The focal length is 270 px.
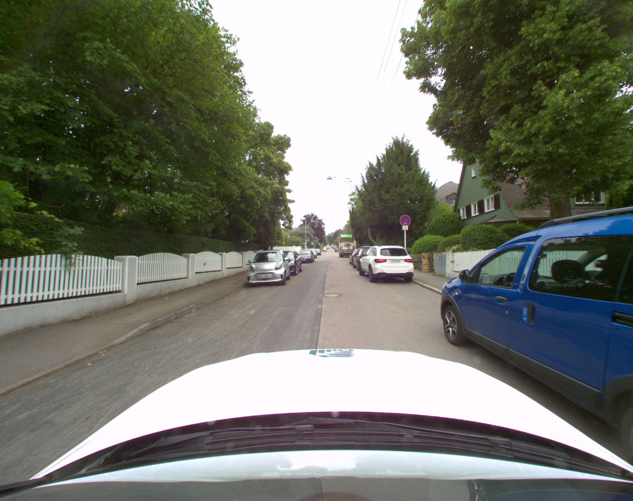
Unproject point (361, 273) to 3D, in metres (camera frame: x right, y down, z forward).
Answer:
(2.49, 1.21, 14.92)

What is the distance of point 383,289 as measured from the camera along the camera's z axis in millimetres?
9892

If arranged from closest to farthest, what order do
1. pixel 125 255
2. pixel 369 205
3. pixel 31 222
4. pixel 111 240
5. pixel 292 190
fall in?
pixel 31 222
pixel 111 240
pixel 125 255
pixel 292 190
pixel 369 205

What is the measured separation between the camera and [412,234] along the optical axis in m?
25.1

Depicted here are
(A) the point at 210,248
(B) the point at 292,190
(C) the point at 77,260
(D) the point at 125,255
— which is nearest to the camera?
(C) the point at 77,260

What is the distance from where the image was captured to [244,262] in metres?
18.6

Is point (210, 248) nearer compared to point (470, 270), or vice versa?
point (470, 270)

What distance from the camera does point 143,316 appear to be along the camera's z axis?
6.64m

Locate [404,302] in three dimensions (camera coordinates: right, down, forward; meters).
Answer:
(2.47, 1.42, 7.50)

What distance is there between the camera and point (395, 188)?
23.8 meters

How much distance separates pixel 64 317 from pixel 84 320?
354 millimetres

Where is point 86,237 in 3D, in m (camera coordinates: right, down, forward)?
(-5.80, -0.33, 7.16)

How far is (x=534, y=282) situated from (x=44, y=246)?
27.6ft

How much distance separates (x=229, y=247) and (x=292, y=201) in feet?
21.5

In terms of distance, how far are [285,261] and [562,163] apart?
11.9m

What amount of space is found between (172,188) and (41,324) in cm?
478

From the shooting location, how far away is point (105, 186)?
786 centimetres

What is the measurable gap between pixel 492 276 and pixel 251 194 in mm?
14241

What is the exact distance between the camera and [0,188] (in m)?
4.56

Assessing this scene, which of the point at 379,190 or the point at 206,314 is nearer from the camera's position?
the point at 206,314

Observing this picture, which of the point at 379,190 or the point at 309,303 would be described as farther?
the point at 379,190

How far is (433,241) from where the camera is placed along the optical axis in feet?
59.8

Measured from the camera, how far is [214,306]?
8137 millimetres
